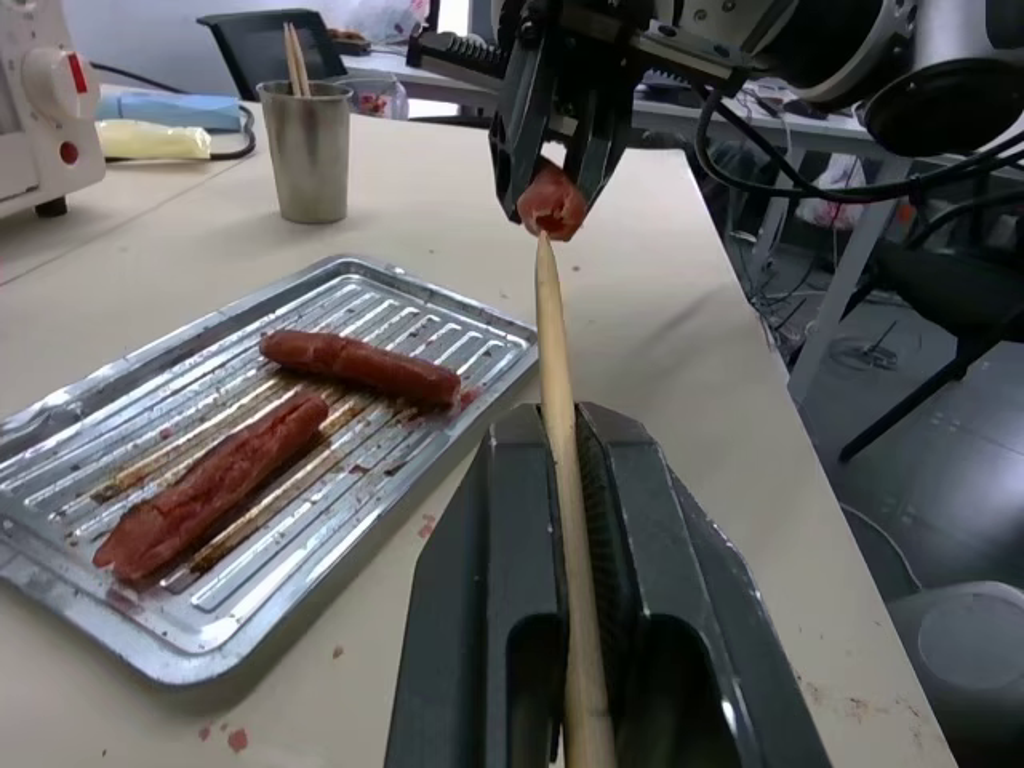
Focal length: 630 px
To separate the boxy cream-white metal toaster oven at <52, 159> from the wooden skewer at <588, 720> by inserting the gripper between them, on which side of the boxy cream-white metal toaster oven at <52, 159> does it enter in the image, right or left? Right
Were this image turned on its side counterclockwise, would the reddish-brown sausage at <552, 207> be shown below or above the boxy cream-white metal toaster oven at <52, 159>? Above
Suppose a person claims the boxy cream-white metal toaster oven at <52, 159> is closer to the lens than the wooden skewer at <588, 720>. Is that person wrong or right? Wrong
Viewed upside down, would the reddish-brown sausage at <552, 207> look lower in the photo than the wooden skewer at <588, 720>? Yes
